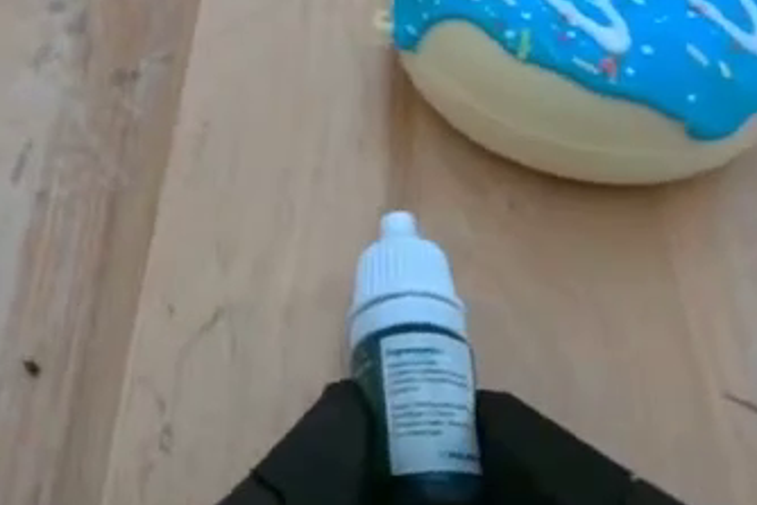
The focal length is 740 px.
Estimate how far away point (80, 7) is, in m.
0.156
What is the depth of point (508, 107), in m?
0.126
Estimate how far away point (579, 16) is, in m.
0.119
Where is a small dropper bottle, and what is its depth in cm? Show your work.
Location: (413, 388)
Endpoints: (350, 375), (471, 358)
Apparent span = sqrt((471 - 350)**2 + (375 - 358)**2) = 122 px
True span ~ 1.7 cm
Distance = focal length * true span / apparent span = 740 * 1.7 / 122 = 10.3 cm
